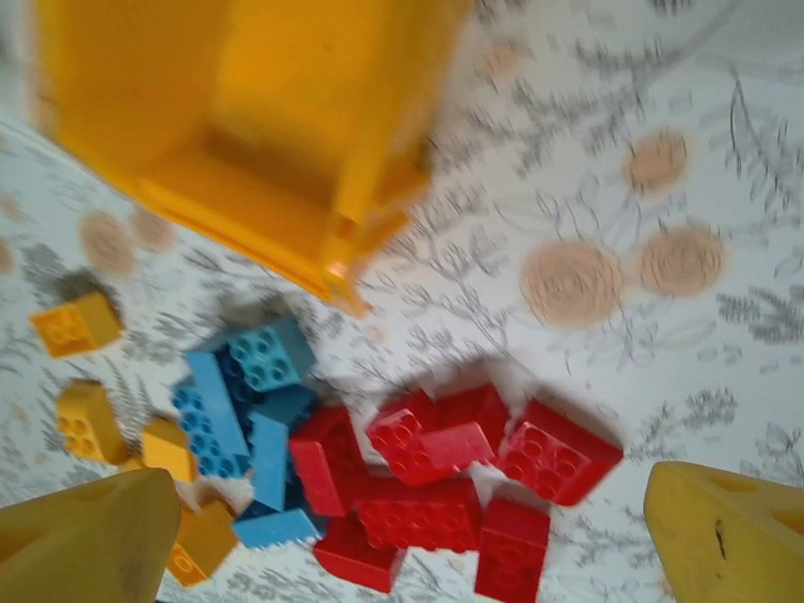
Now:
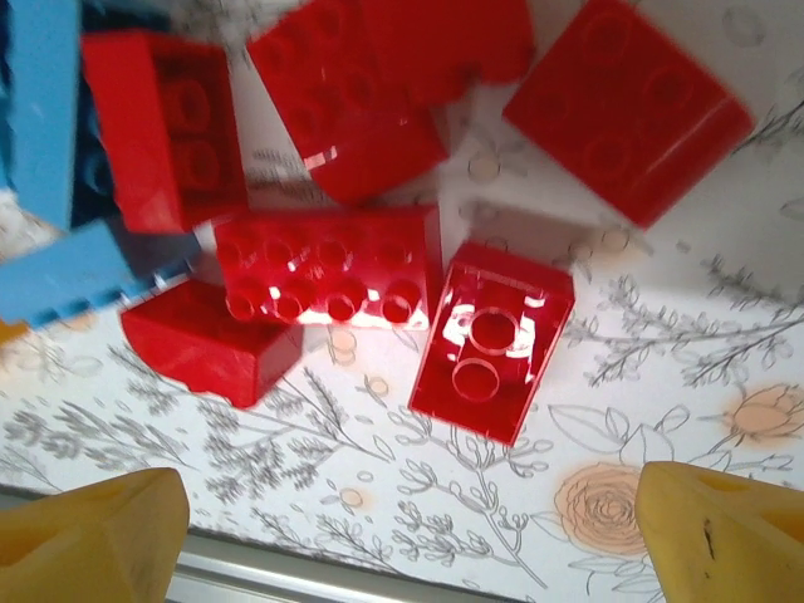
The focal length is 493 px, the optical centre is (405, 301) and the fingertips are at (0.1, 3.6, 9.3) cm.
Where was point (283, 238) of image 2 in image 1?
[393, 511]
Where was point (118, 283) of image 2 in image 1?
[310, 535]
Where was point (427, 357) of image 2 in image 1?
[479, 570]
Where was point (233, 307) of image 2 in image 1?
[371, 542]
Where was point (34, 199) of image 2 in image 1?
[262, 494]
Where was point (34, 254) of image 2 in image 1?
[261, 517]
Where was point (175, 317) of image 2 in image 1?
[340, 544]
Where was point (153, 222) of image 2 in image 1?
[327, 510]
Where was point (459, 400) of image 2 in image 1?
[501, 588]
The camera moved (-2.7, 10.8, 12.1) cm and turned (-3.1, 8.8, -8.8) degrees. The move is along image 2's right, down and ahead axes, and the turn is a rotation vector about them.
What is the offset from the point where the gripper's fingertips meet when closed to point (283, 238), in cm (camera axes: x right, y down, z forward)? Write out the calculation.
Match in image 1: (393, 511)
Lens distortion: small
Without the rotation = (393, 511) rotated by (3.1, -8.8, 8.8) degrees = (287, 474)
Disparity in y = 474 − 238 = 236 px
Pixels from centre = 474 − 301 = 173 px
Depth = (focal length × move down − pixels from centre × move ahead) ÷ disparity = (493 × 10.8 − 173 × 12.1) ÷ 236 = (5324.4 − 2093.3) ÷ 236 = 3231.1 ÷ 236 = 13.7 cm
Right of the camera = (x − centre x) × depth ÷ focal length = (283 − 405) × 13.7 ÷ 493 = -3.4 cm
Down from the camera = (y − centre y) × depth ÷ focal length = (238 − 301) × 13.7 ÷ 493 = -1.8 cm
From the fingertips = (right, down, depth) − fingertips = (-3.4, -1.8, 13.7) − (0.1, 3.6, 9.3) = (-3.5, -5.4, 4.4) cm
Is that point where the fingertips would close? no
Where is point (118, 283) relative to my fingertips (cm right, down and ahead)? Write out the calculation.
Match in image 1: (310, 535)
Lens distortion: small
Without the rotation = (310, 535) rotated by (3.1, -8.8, 8.8) degrees = (198, 490)
Disparity in y = 490 − 283 = 207 px
Pixels from centre = 490 − 301 = 189 px
Depth = (focal length × move down − pixels from centre × move ahead) ÷ disparity = (493 × 10.8 − 189 × 12.1) ÷ 207 = (5324.4 − 2286.9) ÷ 207 = 3037.5 ÷ 207 = 14.7 cm
Right of the camera = (x − centre x) × depth ÷ focal length = (118 − 405) × 14.7 ÷ 493 = -8.6 cm
Down from the camera = (y − centre y) × depth ÷ focal length = (283 − 301) × 14.7 ÷ 493 = -0.5 cm
From the fingertips = (right, down, depth) − fingertips = (-8.6, -0.5, 14.7) − (0.1, 3.6, 9.3) = (-8.7, -4.1, 5.4) cm
Is that point where the fingertips would close? no
